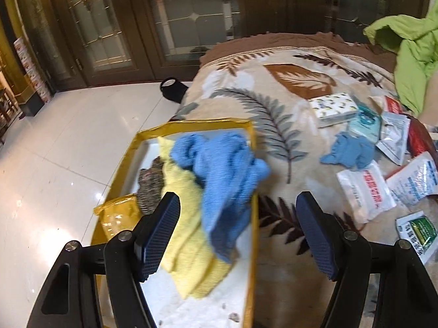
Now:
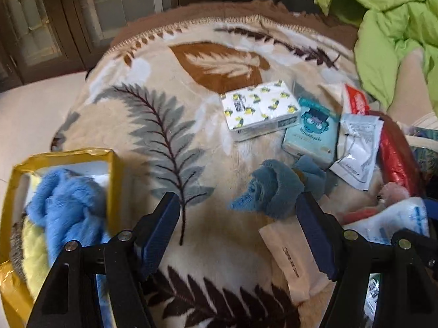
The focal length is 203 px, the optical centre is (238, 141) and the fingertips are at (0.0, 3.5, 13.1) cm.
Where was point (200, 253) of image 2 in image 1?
[300, 189]
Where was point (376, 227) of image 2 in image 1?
[405, 177]
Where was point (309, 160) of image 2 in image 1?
[364, 139]
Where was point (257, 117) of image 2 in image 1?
[333, 112]
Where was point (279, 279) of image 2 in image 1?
[348, 208]
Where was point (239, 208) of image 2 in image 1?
[324, 162]
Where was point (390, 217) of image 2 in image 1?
[413, 169]
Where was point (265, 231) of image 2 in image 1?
[340, 175]
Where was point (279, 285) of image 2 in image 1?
[348, 213]
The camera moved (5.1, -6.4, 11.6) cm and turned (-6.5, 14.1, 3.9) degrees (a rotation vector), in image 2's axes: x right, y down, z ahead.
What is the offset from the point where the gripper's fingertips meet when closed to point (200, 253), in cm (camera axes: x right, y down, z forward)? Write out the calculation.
Match in image 1: (300, 189)
Lens distortion: too large to triangulate
Estimated depth ~ 14.7 cm
Right of the camera ~ -3.1 cm
Down from the camera ~ 9.2 cm
Offset = (right, down, depth) - fingertips = (-3.1, 9.2, 14.7) - (0.0, 3.5, 13.1) = (-3.1, 5.7, 1.6) cm
Between the fingers? no
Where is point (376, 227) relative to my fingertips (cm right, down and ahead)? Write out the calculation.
Match in image 1: (405, 177)
Lens distortion: too large to triangulate
Estimated depth ~ 12.0 cm
Right of the camera ~ 10.8 cm
Down from the camera ~ 6.6 cm
Offset = (right, down, depth) - fingertips = (10.8, 6.6, 12.0) - (0.0, 3.5, 13.1) = (10.8, 3.1, -1.1) cm
Between the fingers? no
